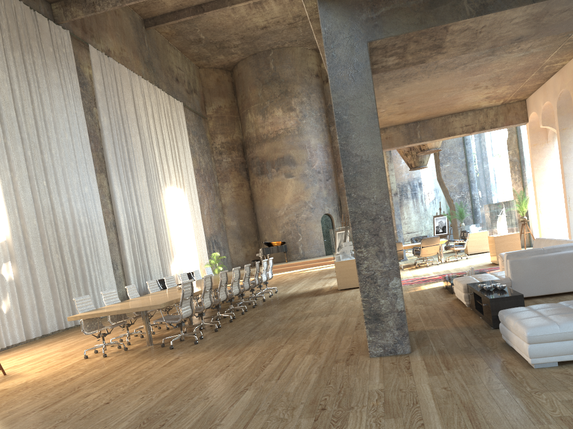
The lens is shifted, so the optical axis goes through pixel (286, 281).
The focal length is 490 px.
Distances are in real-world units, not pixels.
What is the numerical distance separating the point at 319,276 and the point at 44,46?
1083cm

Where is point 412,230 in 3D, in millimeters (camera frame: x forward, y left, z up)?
(25549, -6527, 2626)

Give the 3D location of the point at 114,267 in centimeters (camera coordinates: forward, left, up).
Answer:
(1576, 551, 42)

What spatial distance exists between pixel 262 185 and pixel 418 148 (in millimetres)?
12107

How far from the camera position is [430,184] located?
84.4ft

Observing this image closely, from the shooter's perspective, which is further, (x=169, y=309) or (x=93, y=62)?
(x=93, y=62)

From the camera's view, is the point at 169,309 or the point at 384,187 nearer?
the point at 384,187

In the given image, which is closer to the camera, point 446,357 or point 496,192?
point 446,357

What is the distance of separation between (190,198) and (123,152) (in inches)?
224

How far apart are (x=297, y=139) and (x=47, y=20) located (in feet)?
46.7

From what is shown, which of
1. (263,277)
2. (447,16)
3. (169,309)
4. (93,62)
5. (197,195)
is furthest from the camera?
(197,195)

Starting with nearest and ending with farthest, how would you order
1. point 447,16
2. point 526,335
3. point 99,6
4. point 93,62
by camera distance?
point 526,335, point 447,16, point 99,6, point 93,62

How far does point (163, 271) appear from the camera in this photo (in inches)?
741

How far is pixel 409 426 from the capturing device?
3.37 m

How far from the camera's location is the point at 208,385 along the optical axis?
5244 mm

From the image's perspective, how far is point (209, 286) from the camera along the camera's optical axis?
29.5 feet

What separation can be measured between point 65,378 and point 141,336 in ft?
8.75

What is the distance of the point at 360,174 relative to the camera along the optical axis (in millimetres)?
5163

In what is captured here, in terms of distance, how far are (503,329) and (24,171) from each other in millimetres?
11615

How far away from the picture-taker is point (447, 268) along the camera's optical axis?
13.4 meters

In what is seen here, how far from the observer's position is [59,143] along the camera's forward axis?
44.4 feet

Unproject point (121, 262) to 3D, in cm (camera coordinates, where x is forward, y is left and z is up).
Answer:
(1619, 544, 60)

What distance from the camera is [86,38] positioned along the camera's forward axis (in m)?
16.0
